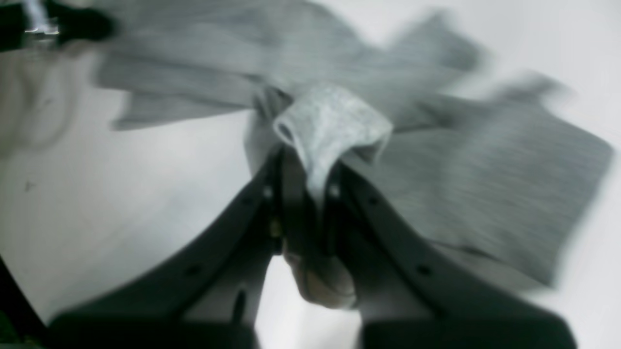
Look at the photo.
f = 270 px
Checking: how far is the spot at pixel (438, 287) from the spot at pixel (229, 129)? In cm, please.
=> About 27.3 cm.
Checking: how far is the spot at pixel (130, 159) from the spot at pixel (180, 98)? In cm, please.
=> About 9.2 cm.
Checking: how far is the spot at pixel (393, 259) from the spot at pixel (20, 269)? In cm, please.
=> About 43.2 cm.
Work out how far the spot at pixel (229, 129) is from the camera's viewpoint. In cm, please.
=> About 29.0 cm.
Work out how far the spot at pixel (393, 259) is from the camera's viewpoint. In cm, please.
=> About 6.0 cm.
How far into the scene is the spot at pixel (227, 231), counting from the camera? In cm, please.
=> About 7.1 cm.
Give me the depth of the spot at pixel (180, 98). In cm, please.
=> About 31.6 cm.
